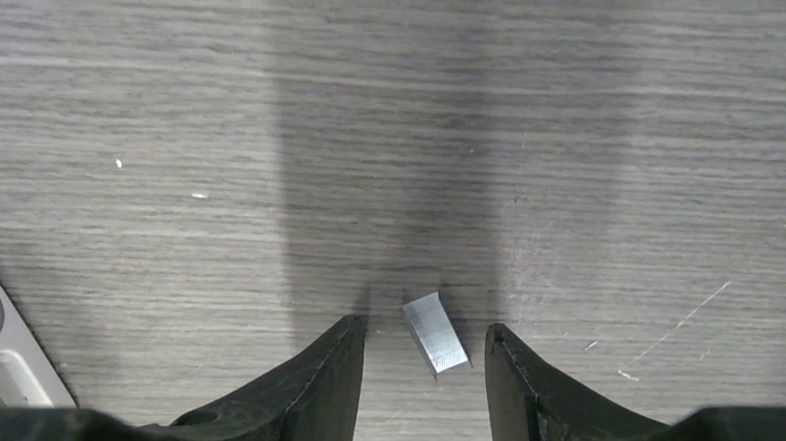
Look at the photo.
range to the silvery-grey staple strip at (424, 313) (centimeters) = 15
